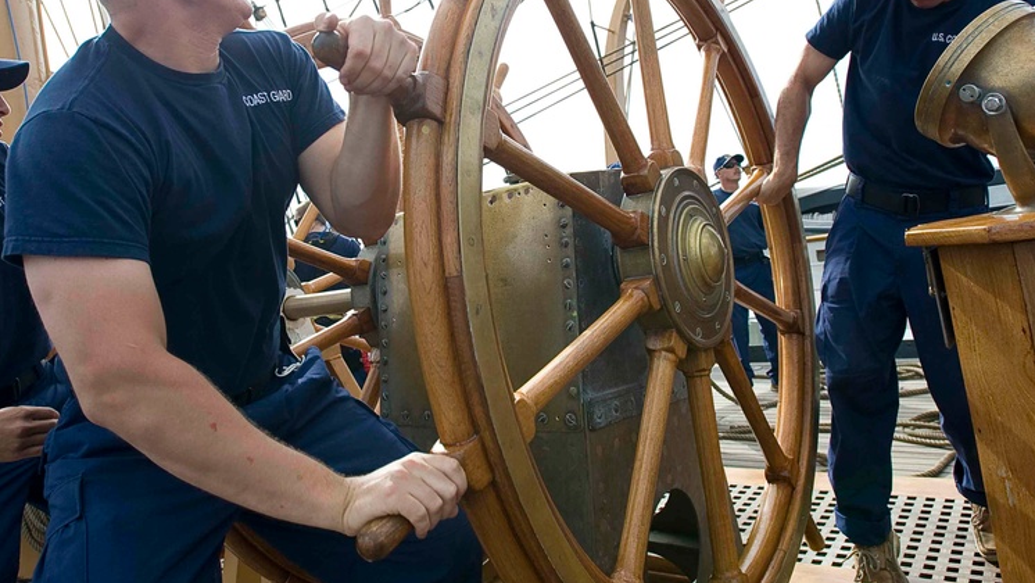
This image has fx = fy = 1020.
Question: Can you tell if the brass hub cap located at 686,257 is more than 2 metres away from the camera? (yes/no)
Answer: no

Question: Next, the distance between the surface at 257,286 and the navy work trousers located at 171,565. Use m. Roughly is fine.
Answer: Straight-line distance, the surface at 257,286 to the navy work trousers located at 171,565: 0.3 metres.

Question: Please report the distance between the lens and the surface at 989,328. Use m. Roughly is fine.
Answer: The surface at 989,328 has a depth from the camera of 1.3 metres.

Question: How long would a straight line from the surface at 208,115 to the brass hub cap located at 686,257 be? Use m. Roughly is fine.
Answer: Measured in 3D, the distance from the surface at 208,115 to the brass hub cap located at 686,257 is 0.7 metres.

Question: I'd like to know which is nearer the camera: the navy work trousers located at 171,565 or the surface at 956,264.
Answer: Comparing the navy work trousers located at 171,565 with the surface at 956,264, the nearer to the camera is the navy work trousers located at 171,565.

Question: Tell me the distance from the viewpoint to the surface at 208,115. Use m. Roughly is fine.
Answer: Relative to the camera, the surface at 208,115 sits at a depth of 1.2 metres.

